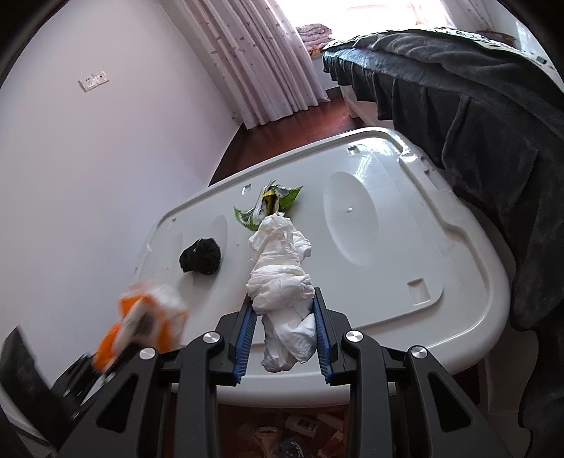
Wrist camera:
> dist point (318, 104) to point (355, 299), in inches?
approx. 82.0 in
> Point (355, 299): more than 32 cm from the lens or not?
no
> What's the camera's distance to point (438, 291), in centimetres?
approx. 17.0 cm
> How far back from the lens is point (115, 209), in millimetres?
approx. 628 mm
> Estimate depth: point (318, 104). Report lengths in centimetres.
approx. 174.2 cm
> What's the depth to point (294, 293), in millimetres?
approx. 98 mm
